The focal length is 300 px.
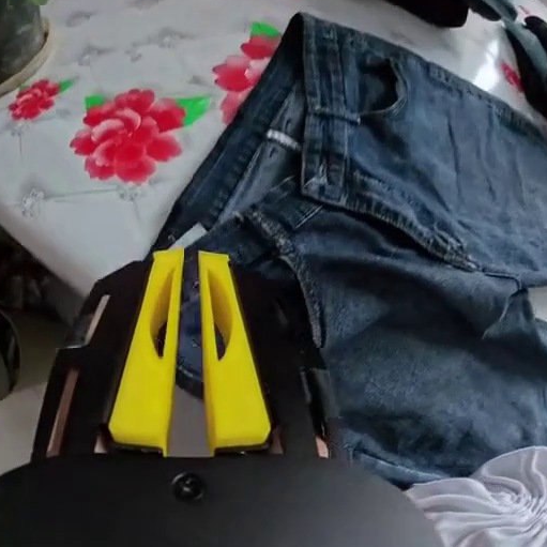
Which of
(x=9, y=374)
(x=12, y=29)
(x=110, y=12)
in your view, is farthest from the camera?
(x=9, y=374)

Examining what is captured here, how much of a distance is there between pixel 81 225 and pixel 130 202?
0.059 meters

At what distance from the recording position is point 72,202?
0.894ft

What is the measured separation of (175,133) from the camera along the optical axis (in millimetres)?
311

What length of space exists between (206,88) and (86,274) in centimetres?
27.1

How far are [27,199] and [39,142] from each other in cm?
8.1

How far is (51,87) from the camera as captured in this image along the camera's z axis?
0.968 feet

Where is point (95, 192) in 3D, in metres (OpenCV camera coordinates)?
(-0.191, -0.089, 0.279)

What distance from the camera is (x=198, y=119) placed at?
1.048 feet

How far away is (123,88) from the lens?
31.1 centimetres

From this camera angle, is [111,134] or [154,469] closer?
[154,469]

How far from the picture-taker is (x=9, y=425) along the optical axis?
93.0 centimetres

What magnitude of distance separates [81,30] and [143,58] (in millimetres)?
160

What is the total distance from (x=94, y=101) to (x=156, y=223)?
0.672 ft

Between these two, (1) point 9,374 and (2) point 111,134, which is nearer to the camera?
(2) point 111,134

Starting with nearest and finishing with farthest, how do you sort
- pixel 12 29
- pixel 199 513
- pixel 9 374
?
pixel 199 513 → pixel 12 29 → pixel 9 374

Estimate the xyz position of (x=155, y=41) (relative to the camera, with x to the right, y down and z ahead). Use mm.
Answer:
(-152, -338, 331)

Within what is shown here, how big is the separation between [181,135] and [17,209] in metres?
0.221

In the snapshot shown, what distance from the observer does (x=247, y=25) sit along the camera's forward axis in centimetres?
35.7

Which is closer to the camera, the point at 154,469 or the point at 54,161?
the point at 154,469

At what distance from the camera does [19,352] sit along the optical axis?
65.2cm

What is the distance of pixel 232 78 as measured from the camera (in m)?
0.336

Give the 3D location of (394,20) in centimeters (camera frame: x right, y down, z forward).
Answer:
(25.1, -43.9, 41.5)
